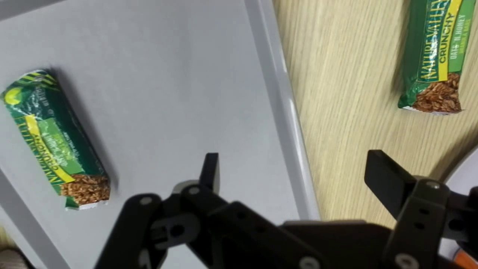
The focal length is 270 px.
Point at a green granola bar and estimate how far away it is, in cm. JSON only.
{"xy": [56, 142], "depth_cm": 22.7}
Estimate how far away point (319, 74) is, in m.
0.24
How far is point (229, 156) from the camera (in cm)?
26.4
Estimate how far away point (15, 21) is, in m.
0.22
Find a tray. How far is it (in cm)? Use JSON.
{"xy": [168, 93], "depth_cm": 24.0}
